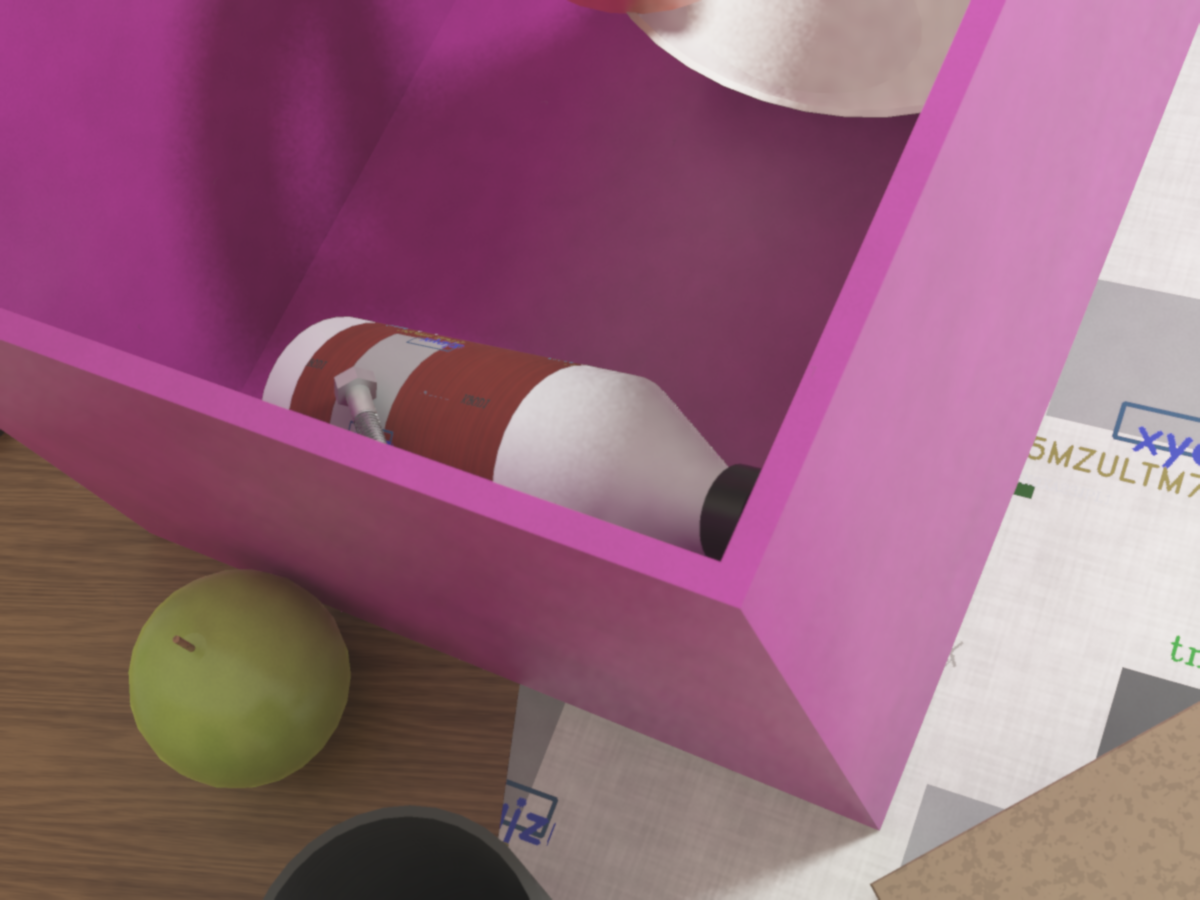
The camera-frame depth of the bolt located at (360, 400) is 513 mm.
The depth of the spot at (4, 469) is 667 mm.
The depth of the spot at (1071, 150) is 468 mm.
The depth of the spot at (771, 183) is 618 mm.
